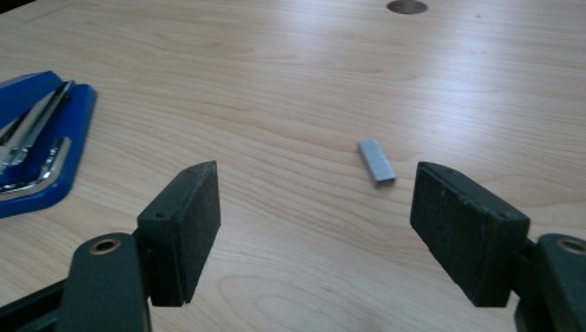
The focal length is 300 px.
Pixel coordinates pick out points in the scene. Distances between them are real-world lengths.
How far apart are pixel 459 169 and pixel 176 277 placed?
184 mm

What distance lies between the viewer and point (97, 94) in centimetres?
27.8

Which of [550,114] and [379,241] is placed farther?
[550,114]

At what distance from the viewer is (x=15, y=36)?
0.382 meters

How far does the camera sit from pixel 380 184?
0.615 ft

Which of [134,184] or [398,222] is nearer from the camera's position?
[398,222]

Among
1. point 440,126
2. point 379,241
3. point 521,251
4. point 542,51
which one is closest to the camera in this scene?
point 521,251

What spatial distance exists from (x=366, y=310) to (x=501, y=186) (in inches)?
4.56

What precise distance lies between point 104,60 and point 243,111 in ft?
0.643

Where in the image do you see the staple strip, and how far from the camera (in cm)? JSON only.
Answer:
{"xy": [377, 161], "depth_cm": 19.0}

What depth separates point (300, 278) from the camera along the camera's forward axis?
151 millimetres

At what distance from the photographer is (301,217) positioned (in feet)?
0.574

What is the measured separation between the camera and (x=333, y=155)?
0.207 meters

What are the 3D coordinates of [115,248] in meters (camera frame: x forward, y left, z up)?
(0.062, 0.037, -0.017)

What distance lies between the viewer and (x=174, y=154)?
0.218 meters

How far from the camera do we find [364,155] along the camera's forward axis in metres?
0.196

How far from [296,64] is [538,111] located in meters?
0.203

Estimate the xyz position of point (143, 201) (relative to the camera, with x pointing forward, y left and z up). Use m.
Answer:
(0.191, 0.095, -0.023)
